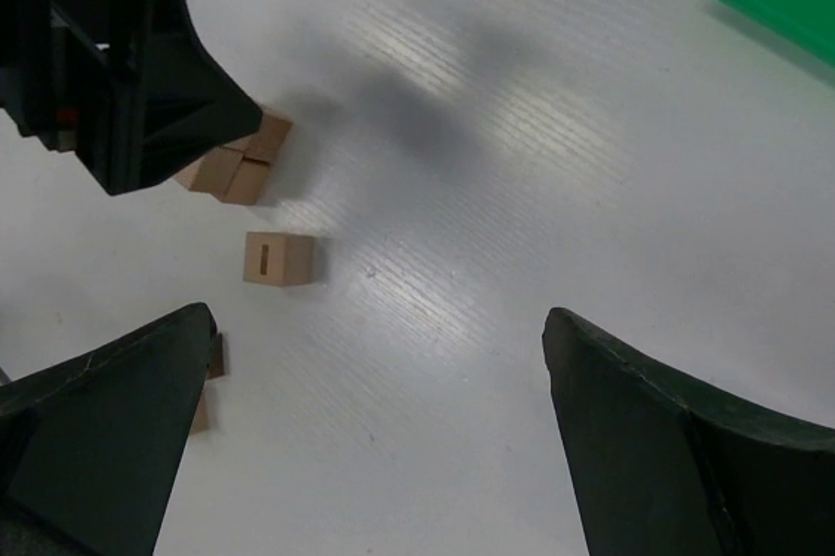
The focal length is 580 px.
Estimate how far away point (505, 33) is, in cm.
31.2
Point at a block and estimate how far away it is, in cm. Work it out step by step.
Pixel: (277, 258)
Opposite edges: (244, 256), (312, 262)
Span in pixels = √((312 − 244)² + (262 − 256)²) = 68 px
Physical span ≈ 4.1 cm
Distance from the camera = focal length × physical span ÷ span in pixels = 580 × 4.1 ÷ 68 = 35.0 cm
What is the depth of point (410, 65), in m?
0.34
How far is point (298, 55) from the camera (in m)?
0.37
